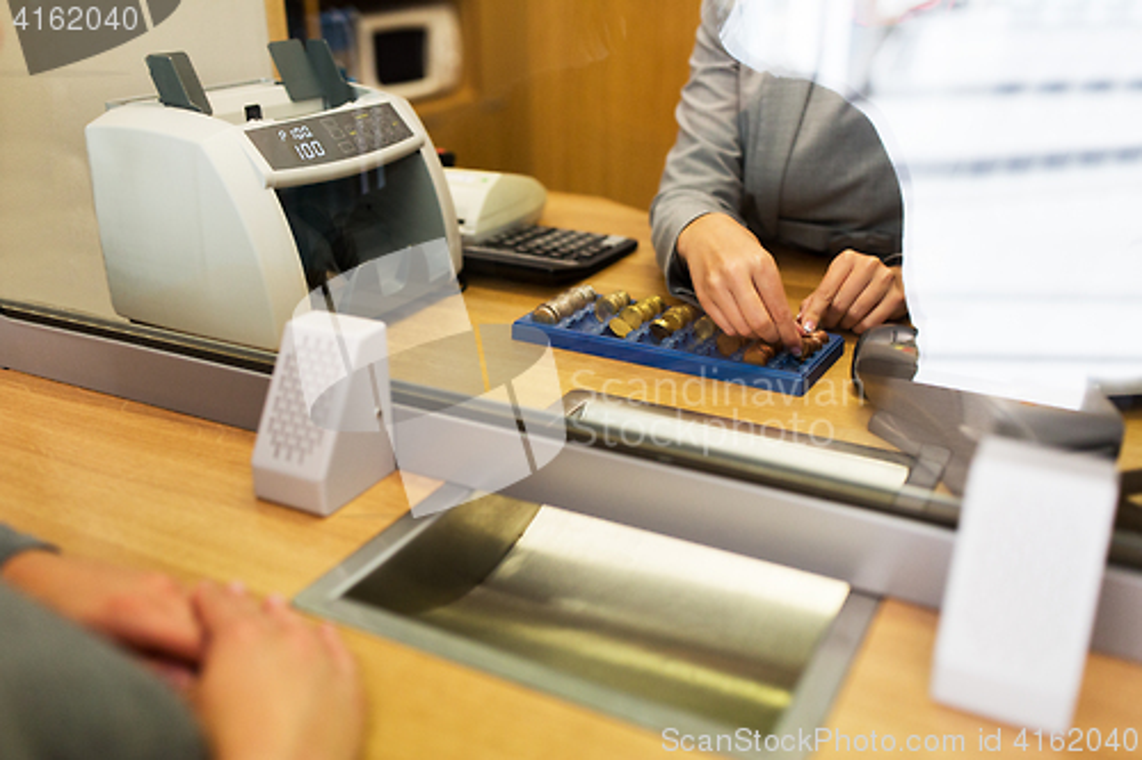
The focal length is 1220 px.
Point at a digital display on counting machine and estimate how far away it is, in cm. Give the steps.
Pixel: (330, 138)
Edge pixels: (256, 147), (407, 126)
Size in the image = √((407 − 256)² + (147 − 126)²) = 152 px
Actual size ≈ 12.7 cm
Distance from the camera = focal length × actual size / size in the image = 1220 × 12.7 / 152 = 101.9 cm
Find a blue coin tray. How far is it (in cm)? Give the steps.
Pixel: (679, 352)
Edge pixels: (512, 327), (823, 373)
Size in the image = √((823 − 512)² + (373 − 327)²) = 314 px
Actual size ≈ 24.1 cm
Distance from the camera = focal length × actual size / size in the image = 1220 × 24.1 / 314 = 93.6 cm
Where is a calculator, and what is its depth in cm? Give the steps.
Pixel: (544, 254)
Edge pixels: (464, 256), (636, 247)
Size in the image = √((636 − 464)² + (256 − 247)²) = 172 px
Actual size ≈ 15.3 cm
Distance from the camera = focal length × actual size / size in the image = 1220 × 15.3 / 172 = 108.5 cm
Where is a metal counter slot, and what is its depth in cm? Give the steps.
Pixel: (604, 615)
Edge pixels: (343, 564), (846, 660)
Size in the image = √((846 − 343)² + (660 − 564)²) = 512 px
Actual size ≈ 34.3 cm
Distance from the camera = focal length × actual size / size in the image = 1220 × 34.3 / 512 = 81.7 cm
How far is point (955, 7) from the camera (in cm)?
72.0
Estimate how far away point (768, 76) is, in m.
0.839
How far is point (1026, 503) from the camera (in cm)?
67.6
